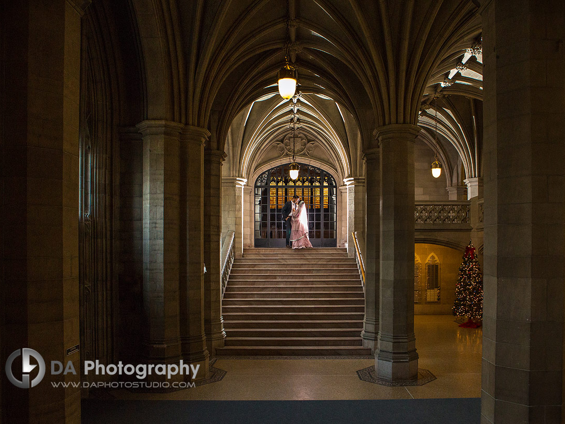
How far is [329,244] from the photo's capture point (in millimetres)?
24431

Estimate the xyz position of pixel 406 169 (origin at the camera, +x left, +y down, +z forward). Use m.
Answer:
(-2.55, -0.87, 9.30)

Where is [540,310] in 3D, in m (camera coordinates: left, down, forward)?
(-2.39, 0.91, 4.18)

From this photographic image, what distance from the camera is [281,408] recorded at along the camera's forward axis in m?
7.49

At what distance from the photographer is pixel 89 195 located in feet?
27.9

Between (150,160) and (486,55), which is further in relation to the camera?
(150,160)

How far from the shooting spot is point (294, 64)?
1224 centimetres

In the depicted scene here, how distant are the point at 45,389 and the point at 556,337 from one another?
4555mm

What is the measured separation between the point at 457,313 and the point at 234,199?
9.71 m

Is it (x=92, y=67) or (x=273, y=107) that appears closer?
(x=92, y=67)

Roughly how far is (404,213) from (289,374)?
4244 millimetres

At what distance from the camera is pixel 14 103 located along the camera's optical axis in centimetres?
387

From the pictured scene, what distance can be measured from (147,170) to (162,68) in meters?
1.88

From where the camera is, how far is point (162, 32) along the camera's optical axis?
8.04 metres

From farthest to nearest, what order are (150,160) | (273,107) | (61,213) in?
1. (273,107)
2. (150,160)
3. (61,213)

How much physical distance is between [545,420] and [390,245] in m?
5.21

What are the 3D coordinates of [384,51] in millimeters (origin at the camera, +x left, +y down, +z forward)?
(-2138, -3367, 9496)

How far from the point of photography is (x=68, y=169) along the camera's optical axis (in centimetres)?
410

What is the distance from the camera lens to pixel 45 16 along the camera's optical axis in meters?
3.94

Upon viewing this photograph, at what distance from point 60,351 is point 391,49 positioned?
8.16 metres

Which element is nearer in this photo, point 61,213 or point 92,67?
point 61,213

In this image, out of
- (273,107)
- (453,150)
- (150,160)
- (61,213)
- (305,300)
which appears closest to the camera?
(61,213)

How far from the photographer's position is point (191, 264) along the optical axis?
8.99m
